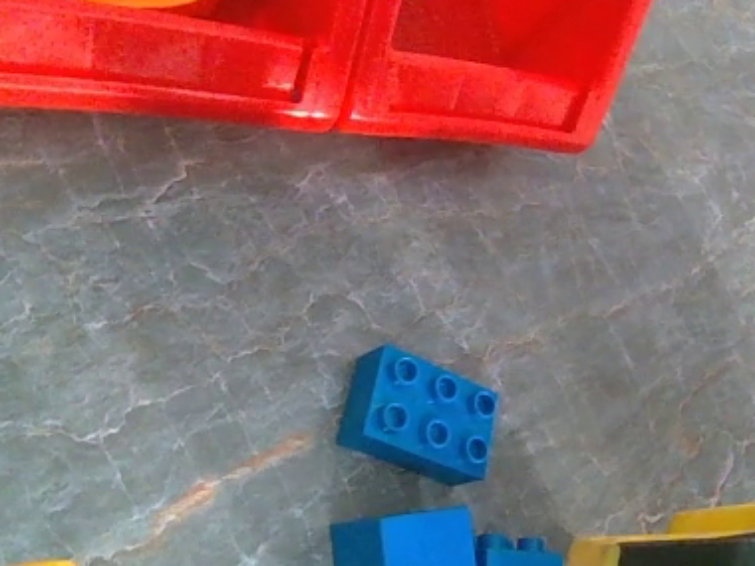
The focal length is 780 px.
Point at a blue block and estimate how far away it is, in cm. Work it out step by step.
Position in the image: (416, 416)
Opposite edges: (350, 389), (492, 441)
Size in the image = sqrt((492 - 350)^2 + (441 - 389)^2) = 151 px
Actual size: about 5.1 cm
Distance = focal length * actual size / size in the image = 780 * 5.1 / 151 = 26.3 cm
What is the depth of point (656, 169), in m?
0.404
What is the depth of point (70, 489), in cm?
20.7
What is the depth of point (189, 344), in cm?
23.7
